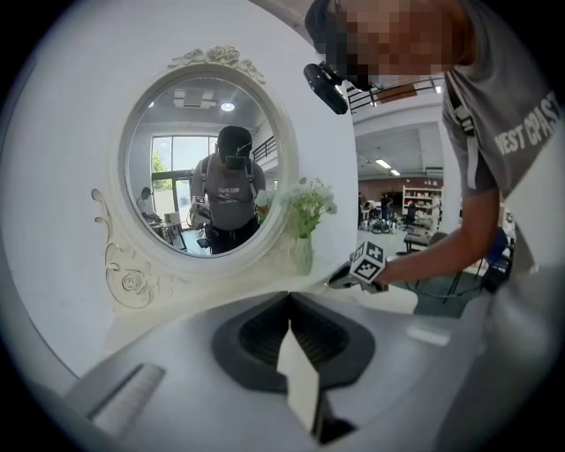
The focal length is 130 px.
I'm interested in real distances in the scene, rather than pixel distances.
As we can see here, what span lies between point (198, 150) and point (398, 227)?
250.21 inches

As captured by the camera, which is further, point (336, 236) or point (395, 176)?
point (395, 176)

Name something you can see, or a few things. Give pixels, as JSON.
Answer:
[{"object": "round mirror", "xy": [208, 186]}]

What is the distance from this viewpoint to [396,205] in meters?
4.558

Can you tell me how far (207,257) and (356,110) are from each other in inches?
153.53

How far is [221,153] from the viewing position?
1.095 feet

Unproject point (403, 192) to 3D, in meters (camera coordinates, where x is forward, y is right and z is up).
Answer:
(4.258, 4.854, 1.422)

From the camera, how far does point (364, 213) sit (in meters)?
5.097

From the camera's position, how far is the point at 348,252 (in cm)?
87.6

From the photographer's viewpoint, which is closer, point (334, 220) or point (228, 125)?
point (228, 125)

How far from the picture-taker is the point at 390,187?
4565mm

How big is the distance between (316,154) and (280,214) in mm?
341

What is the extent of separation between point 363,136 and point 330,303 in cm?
365.8

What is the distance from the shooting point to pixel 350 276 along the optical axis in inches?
13.81

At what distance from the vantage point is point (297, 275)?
1.373 ft

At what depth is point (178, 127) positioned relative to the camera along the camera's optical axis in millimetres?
246

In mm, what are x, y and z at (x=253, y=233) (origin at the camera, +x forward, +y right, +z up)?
(410, -97, -21)

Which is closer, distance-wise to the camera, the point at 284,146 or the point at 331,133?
the point at 284,146
